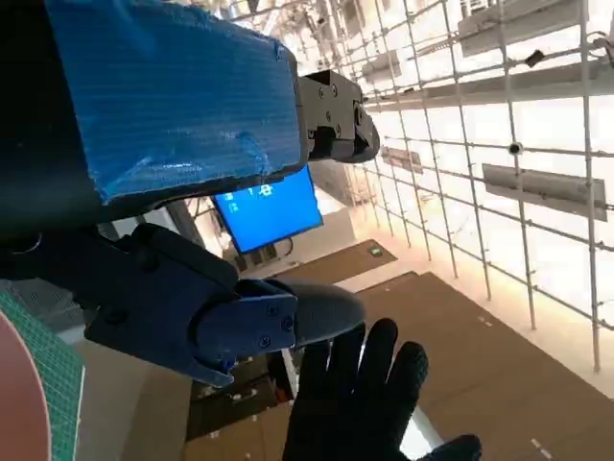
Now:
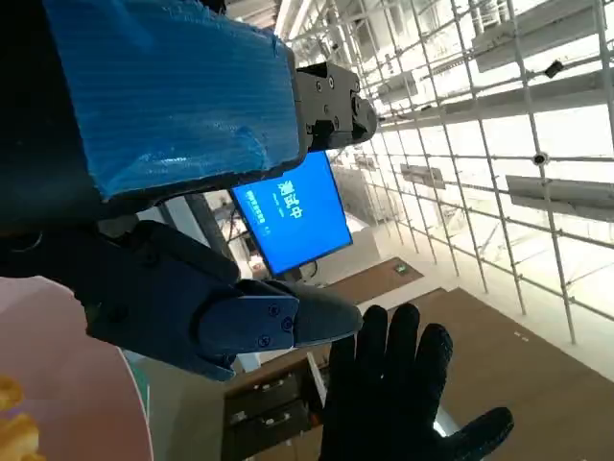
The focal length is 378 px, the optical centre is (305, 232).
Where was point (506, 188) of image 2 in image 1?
[481, 176]
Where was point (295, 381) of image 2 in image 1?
[265, 358]
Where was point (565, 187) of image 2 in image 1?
[537, 178]
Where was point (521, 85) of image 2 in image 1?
[502, 73]
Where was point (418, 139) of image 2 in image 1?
[399, 122]
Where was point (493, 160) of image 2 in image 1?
[471, 148]
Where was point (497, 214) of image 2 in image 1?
[471, 201]
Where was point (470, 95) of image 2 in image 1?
[452, 80]
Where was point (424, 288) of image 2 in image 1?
[397, 271]
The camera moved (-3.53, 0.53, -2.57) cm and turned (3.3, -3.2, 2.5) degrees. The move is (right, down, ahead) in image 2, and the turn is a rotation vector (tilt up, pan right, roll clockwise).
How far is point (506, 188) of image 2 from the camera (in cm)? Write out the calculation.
In image 1: (481, 176)
Lens distortion: small
With the camera's turn undone = (481, 176) rotated by (-3.3, 3.2, -2.5) degrees = (504, 189)
Shift in x = 504 - 506 = -2 px, too small to triangulate
Depth: about 322.9 cm
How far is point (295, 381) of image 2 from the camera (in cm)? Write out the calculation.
In image 1: (265, 358)
Lens distortion: small
With the camera's turn undone = (265, 358) rotated by (-3.3, 3.2, -2.5) degrees = (292, 383)
Shift in x = 292 - 295 = -3 px, too small to triangulate
Depth: about 315.4 cm
